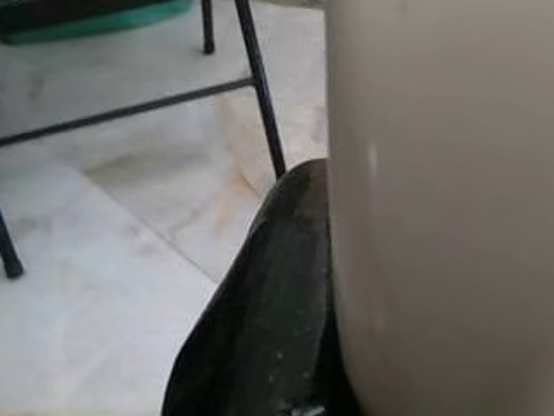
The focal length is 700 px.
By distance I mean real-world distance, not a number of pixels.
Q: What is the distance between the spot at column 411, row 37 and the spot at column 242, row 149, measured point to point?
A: It comes to 113.7 cm.
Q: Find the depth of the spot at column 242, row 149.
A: Somewhere near 119.1 cm.
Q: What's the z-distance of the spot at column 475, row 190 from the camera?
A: Looks like 6.3 cm.
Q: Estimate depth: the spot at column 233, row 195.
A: Its depth is about 112.0 cm.
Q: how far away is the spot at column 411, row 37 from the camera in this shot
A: The spot at column 411, row 37 sits about 5.9 cm away.
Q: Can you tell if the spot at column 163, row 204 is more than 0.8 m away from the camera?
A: yes
